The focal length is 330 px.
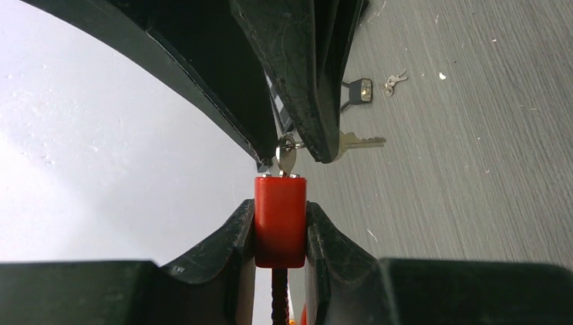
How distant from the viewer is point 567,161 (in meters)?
0.274

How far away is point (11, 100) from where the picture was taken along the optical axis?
2.181ft

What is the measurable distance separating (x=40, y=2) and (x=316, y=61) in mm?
70

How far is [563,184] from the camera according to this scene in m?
0.277

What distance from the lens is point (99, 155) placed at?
706 millimetres

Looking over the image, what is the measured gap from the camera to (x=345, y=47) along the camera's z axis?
11.8 cm

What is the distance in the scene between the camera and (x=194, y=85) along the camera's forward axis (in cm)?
9.8

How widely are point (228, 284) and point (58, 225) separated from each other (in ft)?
2.354

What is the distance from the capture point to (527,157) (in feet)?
0.984

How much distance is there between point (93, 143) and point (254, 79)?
0.712 meters

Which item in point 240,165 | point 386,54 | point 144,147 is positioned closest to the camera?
point 386,54

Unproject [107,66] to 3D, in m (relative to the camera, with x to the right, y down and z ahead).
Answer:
(-0.414, -0.223, 0.765)

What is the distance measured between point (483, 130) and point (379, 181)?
16.5 centimetres

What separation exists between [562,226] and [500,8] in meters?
0.205

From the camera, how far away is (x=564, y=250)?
11.00 inches

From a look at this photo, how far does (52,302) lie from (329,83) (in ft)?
0.315

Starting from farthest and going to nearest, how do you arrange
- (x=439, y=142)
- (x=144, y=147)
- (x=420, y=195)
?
(x=144, y=147), (x=420, y=195), (x=439, y=142)

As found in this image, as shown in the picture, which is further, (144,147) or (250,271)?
(144,147)

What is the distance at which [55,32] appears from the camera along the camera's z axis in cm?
73.7

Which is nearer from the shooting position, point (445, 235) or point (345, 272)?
point (345, 272)

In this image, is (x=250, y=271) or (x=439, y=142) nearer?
(x=250, y=271)

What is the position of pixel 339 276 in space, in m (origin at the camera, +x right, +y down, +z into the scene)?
(0.010, 0.022, 0.064)

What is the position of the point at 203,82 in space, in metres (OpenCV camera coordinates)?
(-0.024, -0.023, 0.097)
